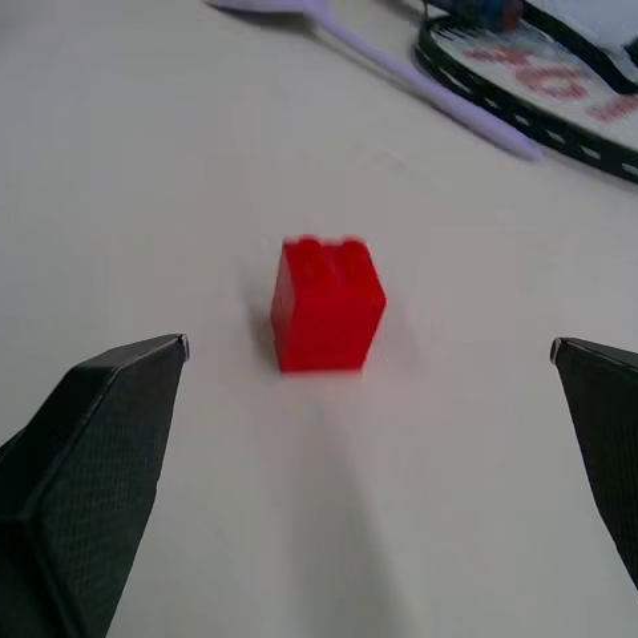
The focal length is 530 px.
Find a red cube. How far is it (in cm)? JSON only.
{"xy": [326, 303], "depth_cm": 17.0}
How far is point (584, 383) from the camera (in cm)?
9.0
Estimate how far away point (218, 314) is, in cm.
20.5
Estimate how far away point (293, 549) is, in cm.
14.3
